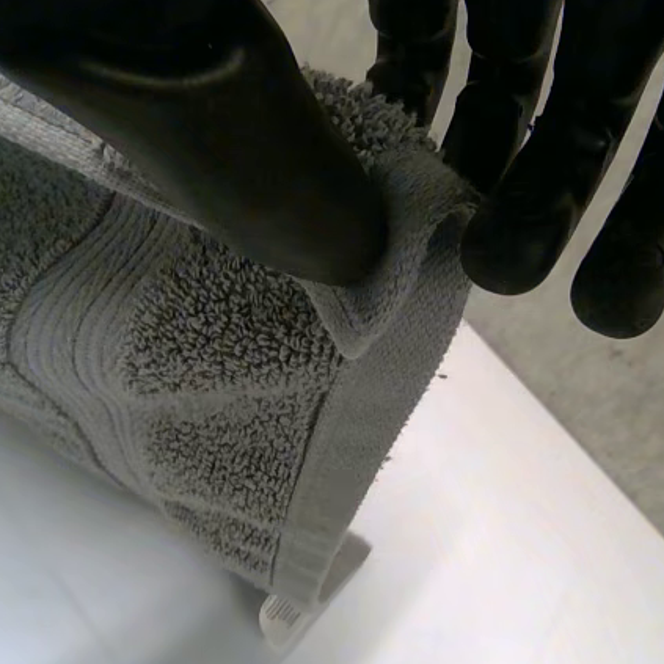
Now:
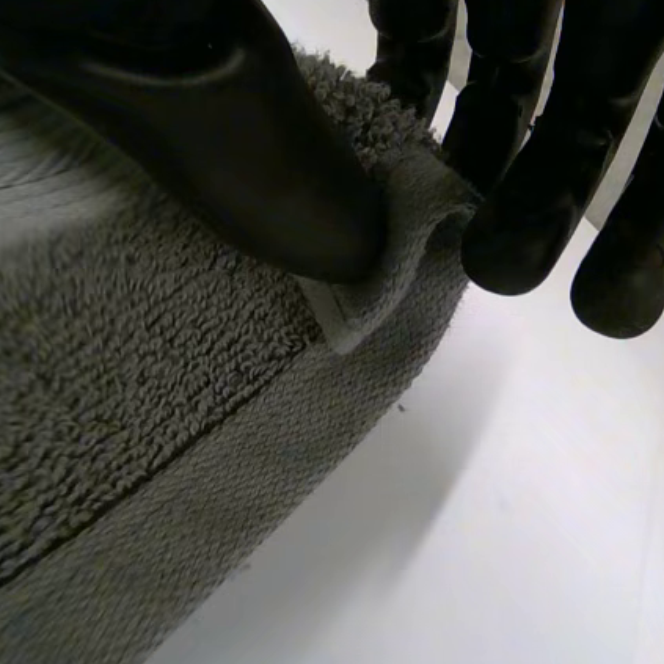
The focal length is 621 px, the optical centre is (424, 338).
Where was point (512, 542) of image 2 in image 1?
[440, 658]
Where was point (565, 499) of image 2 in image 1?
[481, 637]
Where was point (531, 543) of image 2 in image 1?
[452, 661]
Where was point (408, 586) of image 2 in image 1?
out of view
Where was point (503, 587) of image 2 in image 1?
out of view
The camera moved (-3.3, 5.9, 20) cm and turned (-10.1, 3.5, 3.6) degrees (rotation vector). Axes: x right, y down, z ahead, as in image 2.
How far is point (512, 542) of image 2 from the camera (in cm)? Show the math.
Same point in image 1: (440, 658)
Lens distortion: small
With the camera's turn undone = (440, 658) rotated by (10.1, -3.5, -3.6) degrees = (418, 529)
Disparity in x = 418 - 512 = -94 px
Pixels from centre = 418 - 424 = -6 px
Depth = (focal length * move right - pixels from centre * move ahead) / disparity = (621 * (-3.3) - (-6) * 20) / (-94) = (-2049.3 - (-120)) / (-94) = -1929.3 / (-94) = 20.5 cm
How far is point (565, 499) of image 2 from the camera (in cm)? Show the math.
Same point in image 1: (481, 637)
Lens distortion: small
With the camera's turn undone = (481, 637) rotated by (10.1, -3.5, -3.6) degrees = (454, 508)
Disparity in x = 454 - 565 = -111 px
Pixels from centre = 454 - 424 = 30 px
Depth = (focal length * move right - pixels from centre * move ahead) / disparity = (621 * (-3.3) - 30 * 20) / (-111) = (-2049.3 - 600) / (-111) = -2649.3 / (-111) = 23.9 cm
